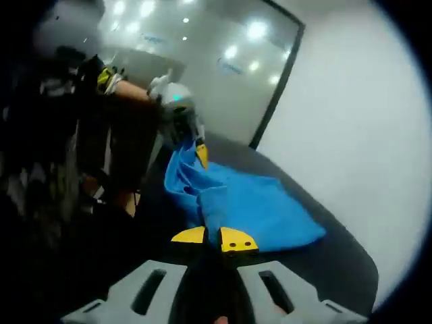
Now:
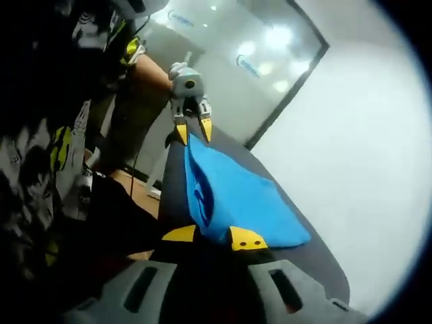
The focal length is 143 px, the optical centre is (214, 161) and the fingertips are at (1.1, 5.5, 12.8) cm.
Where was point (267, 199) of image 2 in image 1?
[271, 198]
